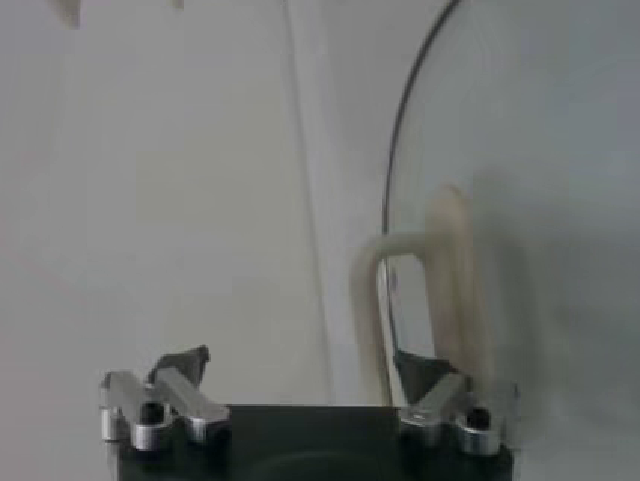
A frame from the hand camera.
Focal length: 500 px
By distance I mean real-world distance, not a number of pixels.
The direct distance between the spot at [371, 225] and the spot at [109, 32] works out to 38.4 cm.
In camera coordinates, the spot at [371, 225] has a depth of 39.5 cm.
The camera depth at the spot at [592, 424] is 19.8 cm.
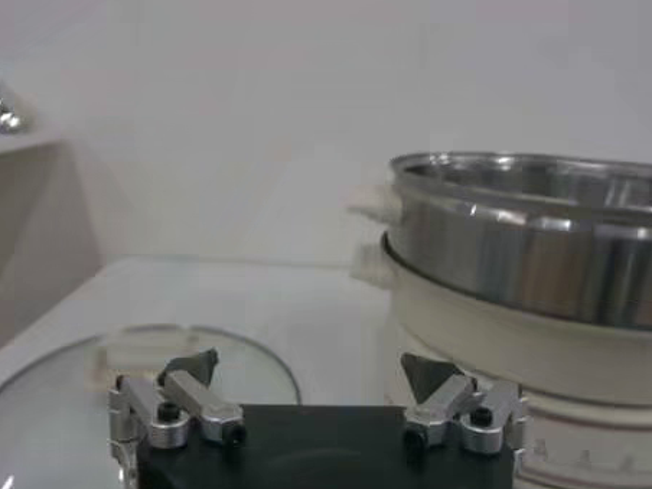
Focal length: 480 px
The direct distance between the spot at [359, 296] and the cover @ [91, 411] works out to 37.7 cm.
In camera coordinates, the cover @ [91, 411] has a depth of 42.7 cm.
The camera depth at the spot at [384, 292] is 70.0 cm.
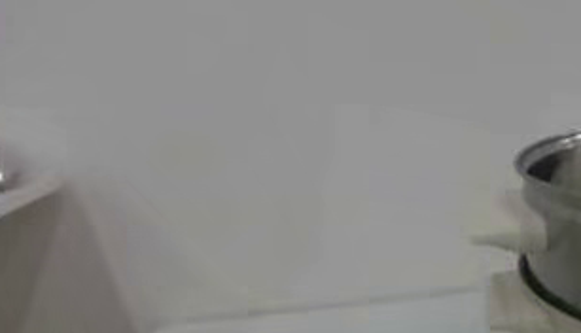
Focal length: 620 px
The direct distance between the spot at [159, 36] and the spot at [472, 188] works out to 39.4 cm.
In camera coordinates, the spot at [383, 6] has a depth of 68.9 cm.
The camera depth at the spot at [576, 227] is 31.3 cm.
